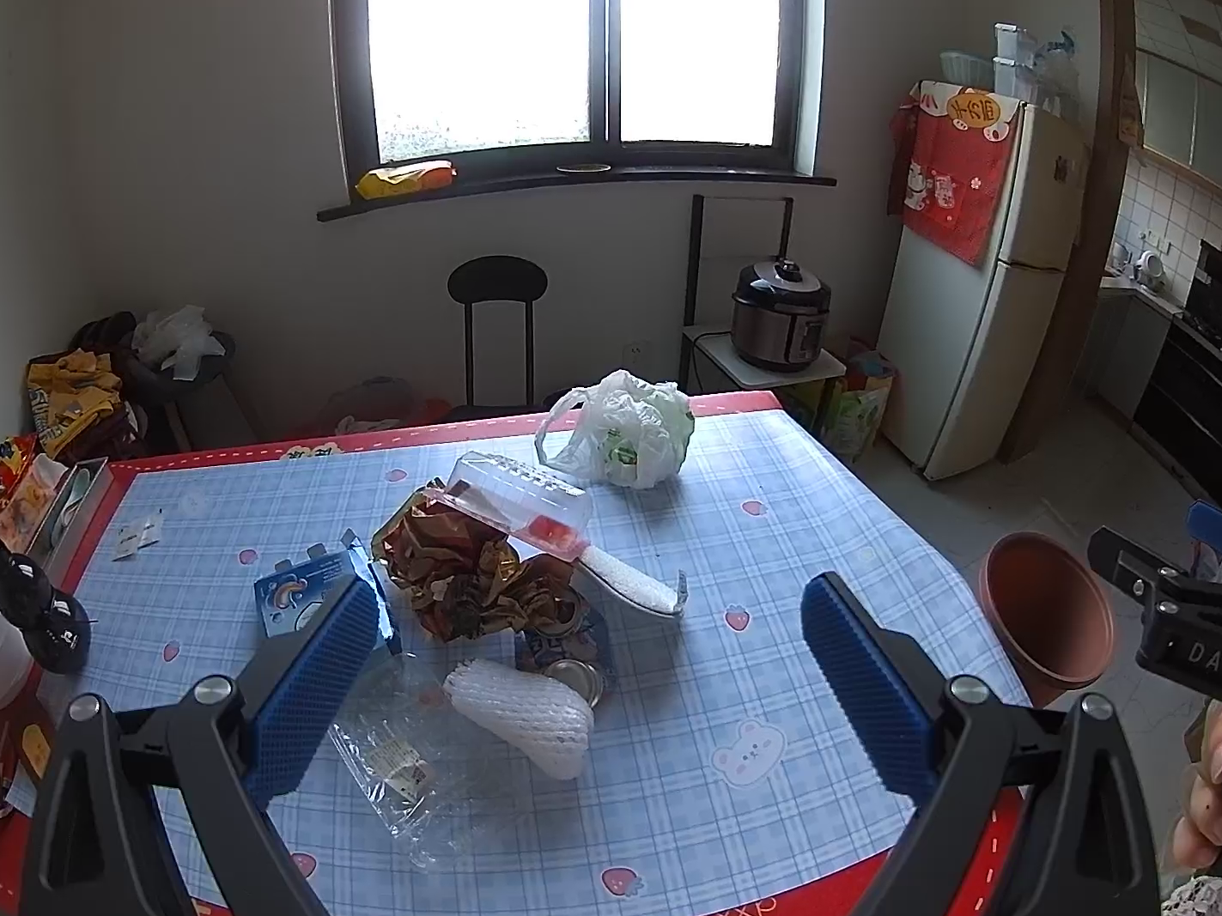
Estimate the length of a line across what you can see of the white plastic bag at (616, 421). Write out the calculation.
True size ≈ 13.9 cm
Edges: (601, 480), (630, 373)
Apparent size = √((630 - 601)² + (480 - 373)²) = 111 px
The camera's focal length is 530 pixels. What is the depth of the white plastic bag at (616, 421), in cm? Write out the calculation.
Distance = focal length × true size / apparent size = 530 × 13.9 / 111 = 66.4 cm
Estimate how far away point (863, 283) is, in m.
1.77
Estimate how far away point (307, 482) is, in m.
0.64
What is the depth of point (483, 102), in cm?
122.3
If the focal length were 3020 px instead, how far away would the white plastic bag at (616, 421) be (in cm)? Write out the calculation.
Distance = focal length × true size / apparent size = 3020 × 13.9 / 111 = 378.2 cm
